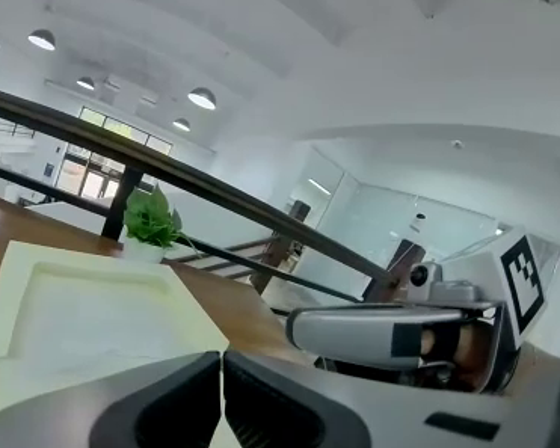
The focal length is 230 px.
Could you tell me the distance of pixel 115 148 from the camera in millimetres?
506

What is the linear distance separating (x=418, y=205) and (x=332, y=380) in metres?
4.249

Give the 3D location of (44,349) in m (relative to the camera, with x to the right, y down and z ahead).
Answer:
(-0.269, 0.148, 0.152)

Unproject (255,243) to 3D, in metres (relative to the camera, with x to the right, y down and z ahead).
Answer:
(-0.277, 0.229, 2.661)

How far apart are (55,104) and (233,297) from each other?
21.380ft

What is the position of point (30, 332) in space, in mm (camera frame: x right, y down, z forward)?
(-298, 133, 155)

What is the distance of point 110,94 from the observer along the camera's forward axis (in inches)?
166.06

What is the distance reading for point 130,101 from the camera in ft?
14.879

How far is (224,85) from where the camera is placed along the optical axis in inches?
171.56

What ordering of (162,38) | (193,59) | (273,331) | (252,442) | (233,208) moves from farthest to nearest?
(193,59) → (162,38) → (233,208) → (273,331) → (252,442)

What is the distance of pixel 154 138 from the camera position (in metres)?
5.016

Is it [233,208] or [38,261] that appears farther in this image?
[233,208]

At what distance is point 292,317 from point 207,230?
93.99 inches

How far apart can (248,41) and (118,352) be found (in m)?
4.407

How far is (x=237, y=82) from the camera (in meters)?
4.206

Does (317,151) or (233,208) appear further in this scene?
(317,151)

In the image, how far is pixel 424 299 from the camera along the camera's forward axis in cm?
16.9

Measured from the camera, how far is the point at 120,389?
50 mm

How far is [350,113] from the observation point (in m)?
2.617

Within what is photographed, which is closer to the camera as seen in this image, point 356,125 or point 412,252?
point 412,252

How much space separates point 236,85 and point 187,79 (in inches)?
43.47

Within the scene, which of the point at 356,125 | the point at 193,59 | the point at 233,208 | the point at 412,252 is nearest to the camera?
the point at 233,208

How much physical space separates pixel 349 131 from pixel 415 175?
5.915ft
